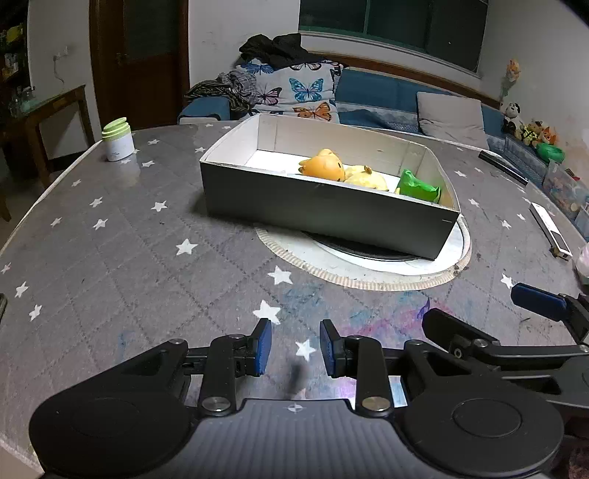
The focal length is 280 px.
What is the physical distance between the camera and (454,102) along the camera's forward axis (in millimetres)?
1549

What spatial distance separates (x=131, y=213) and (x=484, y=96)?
306.0 centimetres

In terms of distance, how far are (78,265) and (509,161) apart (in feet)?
8.25

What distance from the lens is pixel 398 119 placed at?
1.72 metres

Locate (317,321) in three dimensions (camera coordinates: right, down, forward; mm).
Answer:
(17, 51, 222)

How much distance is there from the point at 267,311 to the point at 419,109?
2.10 meters

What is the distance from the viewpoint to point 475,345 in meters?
0.10

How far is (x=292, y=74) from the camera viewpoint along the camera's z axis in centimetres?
135.2

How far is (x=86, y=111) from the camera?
154.4 cm

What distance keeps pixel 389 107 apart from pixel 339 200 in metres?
1.90

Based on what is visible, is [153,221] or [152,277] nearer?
[152,277]

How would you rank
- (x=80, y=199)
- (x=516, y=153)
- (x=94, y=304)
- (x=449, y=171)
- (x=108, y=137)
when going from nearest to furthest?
(x=94, y=304), (x=80, y=199), (x=108, y=137), (x=449, y=171), (x=516, y=153)

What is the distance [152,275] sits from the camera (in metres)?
0.24

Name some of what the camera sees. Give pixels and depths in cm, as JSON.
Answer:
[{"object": "green lid", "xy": [115, 127], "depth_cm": 39.1}]

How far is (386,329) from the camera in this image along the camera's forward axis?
0.22 m

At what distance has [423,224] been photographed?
0.26 meters

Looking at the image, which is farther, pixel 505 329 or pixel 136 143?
pixel 136 143

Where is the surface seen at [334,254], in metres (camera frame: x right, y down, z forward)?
(0.040, -0.005, 0.285)
